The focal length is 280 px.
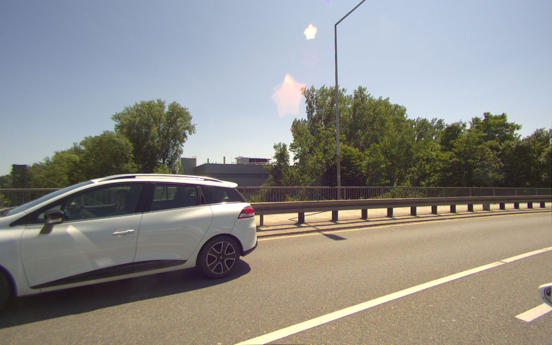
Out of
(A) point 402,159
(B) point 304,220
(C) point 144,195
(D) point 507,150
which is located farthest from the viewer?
(A) point 402,159

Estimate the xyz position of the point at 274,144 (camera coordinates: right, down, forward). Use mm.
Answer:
(-663, -4676, 45603)

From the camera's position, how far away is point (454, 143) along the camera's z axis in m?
29.4

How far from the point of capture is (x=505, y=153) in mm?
27834

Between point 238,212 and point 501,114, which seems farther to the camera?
point 501,114

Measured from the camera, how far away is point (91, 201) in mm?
3349

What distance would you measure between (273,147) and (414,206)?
33776 millimetres

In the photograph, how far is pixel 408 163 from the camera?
140 ft

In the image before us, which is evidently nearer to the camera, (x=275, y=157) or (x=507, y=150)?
(x=507, y=150)

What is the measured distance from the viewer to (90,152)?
3003 inches

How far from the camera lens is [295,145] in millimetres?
42760

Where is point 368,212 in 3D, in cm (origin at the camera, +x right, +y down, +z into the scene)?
(339, 138, 1061)

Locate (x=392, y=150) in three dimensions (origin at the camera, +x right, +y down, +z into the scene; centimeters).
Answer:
(1714, -352, 4257)

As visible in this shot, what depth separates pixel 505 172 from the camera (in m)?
26.8

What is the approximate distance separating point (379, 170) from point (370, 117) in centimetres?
2786

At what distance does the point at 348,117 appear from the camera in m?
61.8

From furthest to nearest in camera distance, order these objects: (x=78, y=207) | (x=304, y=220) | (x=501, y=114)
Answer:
(x=501, y=114) > (x=304, y=220) > (x=78, y=207)

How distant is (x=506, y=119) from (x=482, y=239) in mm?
30666

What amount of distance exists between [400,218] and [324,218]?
276 centimetres

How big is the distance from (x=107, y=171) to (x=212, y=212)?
263ft

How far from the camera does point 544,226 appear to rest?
8938 millimetres

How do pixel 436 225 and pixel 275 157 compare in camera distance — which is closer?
pixel 436 225

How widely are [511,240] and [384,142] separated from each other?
3925 centimetres
